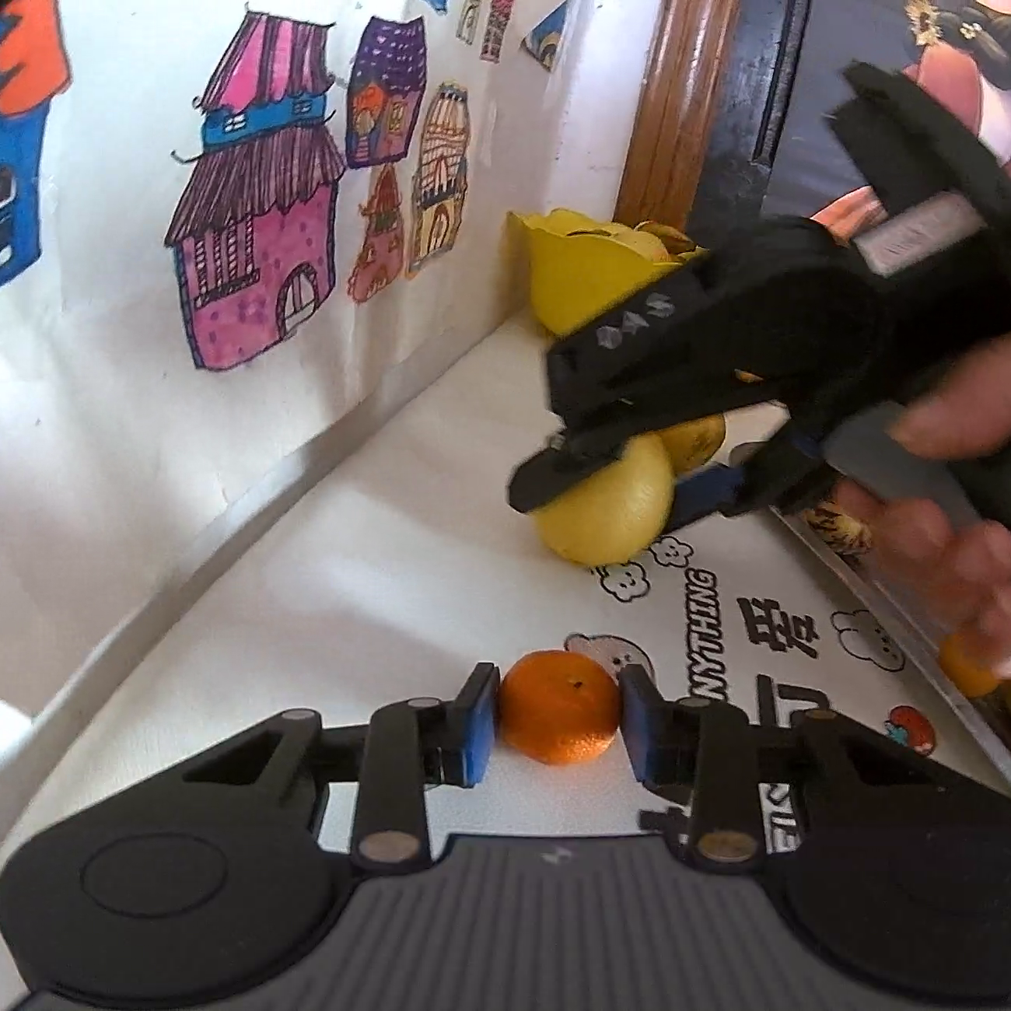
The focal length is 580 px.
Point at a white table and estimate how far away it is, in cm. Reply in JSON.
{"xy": [305, 590], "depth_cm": 17.4}
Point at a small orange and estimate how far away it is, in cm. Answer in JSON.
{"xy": [560, 706], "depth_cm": 13.3}
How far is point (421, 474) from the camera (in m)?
0.25
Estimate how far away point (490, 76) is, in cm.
24.9
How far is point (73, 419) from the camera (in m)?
0.09
